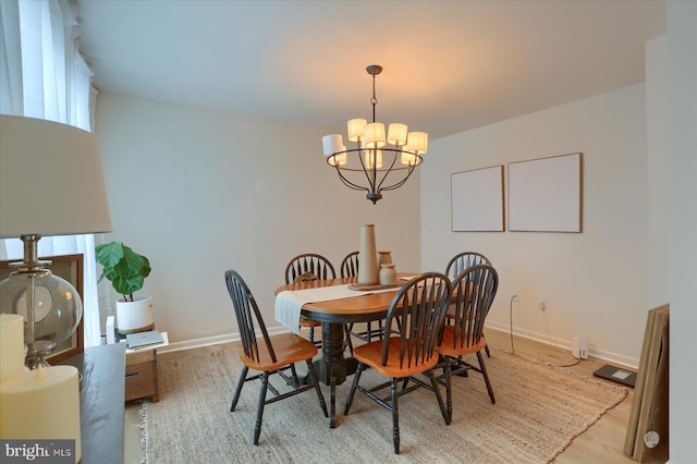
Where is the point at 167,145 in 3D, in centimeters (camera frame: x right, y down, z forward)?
(-171, -82, 322)

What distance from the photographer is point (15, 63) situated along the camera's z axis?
122cm

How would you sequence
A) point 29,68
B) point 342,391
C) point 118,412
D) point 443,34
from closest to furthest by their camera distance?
point 118,412 → point 29,68 → point 443,34 → point 342,391

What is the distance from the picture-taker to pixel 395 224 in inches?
185

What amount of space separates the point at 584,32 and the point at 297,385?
2824mm

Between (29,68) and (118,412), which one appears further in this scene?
(29,68)

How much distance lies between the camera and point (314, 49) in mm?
2217

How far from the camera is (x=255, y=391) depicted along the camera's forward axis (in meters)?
2.53

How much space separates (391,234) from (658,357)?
3.14m

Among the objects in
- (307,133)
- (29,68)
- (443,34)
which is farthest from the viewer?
(307,133)

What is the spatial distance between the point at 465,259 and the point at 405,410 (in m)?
2.27

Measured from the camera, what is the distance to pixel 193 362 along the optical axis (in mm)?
3080

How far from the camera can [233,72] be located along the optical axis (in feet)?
8.43

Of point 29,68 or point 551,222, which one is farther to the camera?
point 551,222

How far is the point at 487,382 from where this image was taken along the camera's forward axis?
2311 millimetres

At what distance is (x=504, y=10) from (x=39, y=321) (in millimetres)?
2378

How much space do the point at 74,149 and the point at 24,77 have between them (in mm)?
1042

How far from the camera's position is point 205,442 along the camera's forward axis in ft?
6.39

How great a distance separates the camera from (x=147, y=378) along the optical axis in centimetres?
236

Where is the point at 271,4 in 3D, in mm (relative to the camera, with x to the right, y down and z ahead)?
(-399, -1181, 1779)

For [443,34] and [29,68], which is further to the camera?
[443,34]

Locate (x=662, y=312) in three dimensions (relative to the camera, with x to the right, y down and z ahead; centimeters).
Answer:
(163, 42, 178)

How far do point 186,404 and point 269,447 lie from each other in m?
0.81
